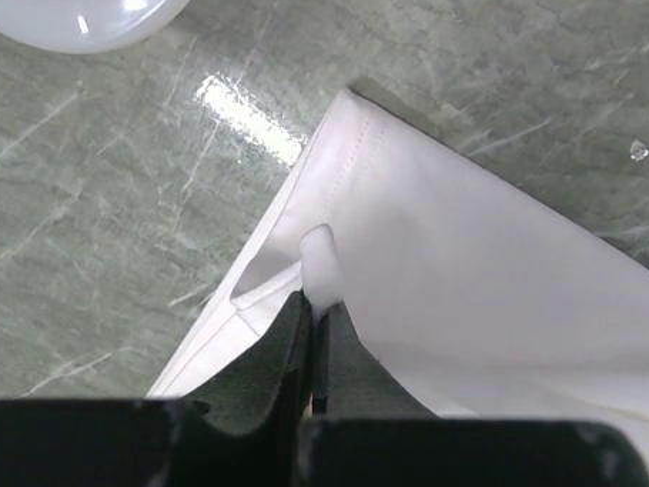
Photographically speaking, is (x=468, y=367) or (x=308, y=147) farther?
(x=468, y=367)

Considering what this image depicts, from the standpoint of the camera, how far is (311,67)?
0.213 metres

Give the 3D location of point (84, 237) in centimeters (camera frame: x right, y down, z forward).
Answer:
(-11.3, -0.3, 26.6)

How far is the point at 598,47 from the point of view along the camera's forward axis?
0.189 metres

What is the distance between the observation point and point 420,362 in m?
0.251

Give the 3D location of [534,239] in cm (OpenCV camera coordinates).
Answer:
(8.3, -0.2, 21.8)

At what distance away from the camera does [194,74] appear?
22.4cm

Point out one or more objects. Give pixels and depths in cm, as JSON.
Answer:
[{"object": "white basket", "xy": [103, 2], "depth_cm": 11.2}]

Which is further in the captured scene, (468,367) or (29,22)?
(468,367)

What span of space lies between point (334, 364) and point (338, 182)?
5.49 inches

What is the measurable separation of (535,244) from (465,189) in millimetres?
36

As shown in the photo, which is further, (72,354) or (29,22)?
(72,354)

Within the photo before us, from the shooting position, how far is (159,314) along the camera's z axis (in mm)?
274

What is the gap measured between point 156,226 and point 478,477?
241mm

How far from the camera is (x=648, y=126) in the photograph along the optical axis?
0.194 metres

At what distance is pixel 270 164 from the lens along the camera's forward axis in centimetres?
23.2

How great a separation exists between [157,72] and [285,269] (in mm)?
97

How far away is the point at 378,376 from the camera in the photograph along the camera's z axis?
9.1 centimetres
